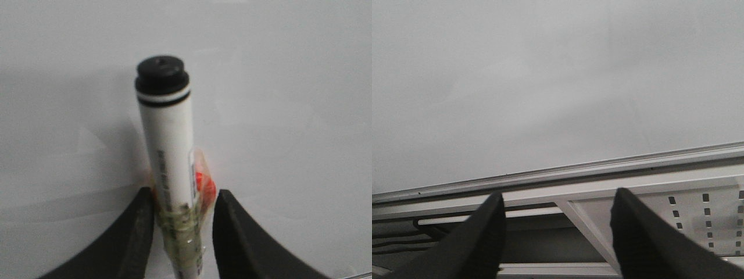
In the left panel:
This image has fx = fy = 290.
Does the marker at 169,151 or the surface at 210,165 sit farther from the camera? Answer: The surface at 210,165 is more distant.
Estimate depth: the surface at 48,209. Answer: Roughly 4.8 inches from the viewpoint.
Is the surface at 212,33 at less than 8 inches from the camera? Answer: Yes
